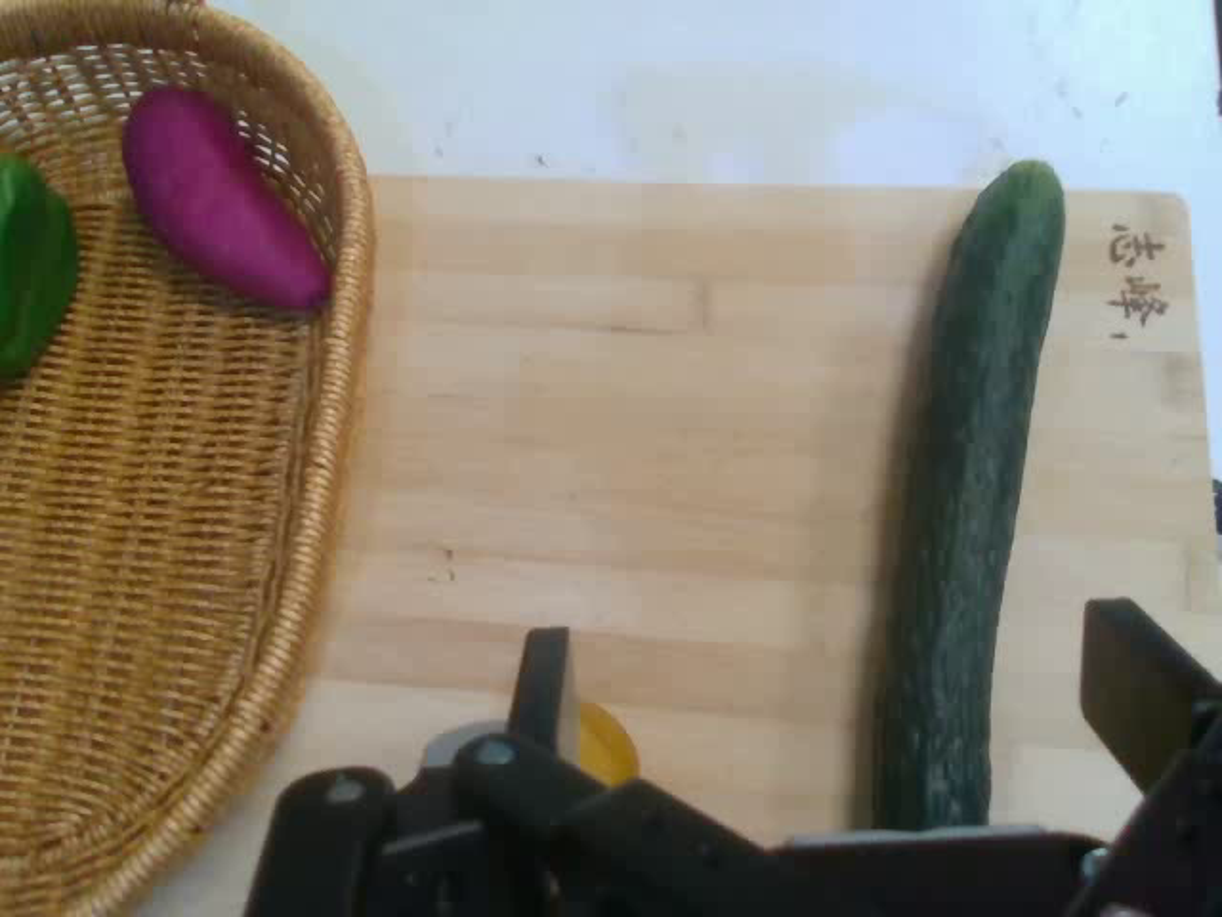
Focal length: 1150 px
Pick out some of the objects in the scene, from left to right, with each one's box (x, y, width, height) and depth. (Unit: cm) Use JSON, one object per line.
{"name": "wicker basket", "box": [0, 0, 372, 917], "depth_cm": 44.1}
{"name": "green cucumber", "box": [0, 155, 78, 223], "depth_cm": 45.0}
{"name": "wooden cutting board", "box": [290, 180, 932, 662], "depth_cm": 43.2}
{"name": "yellow round object", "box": [579, 701, 61, 86], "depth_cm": 33.6}
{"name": "green cucumber", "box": [873, 162, 192, 669], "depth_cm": 40.2}

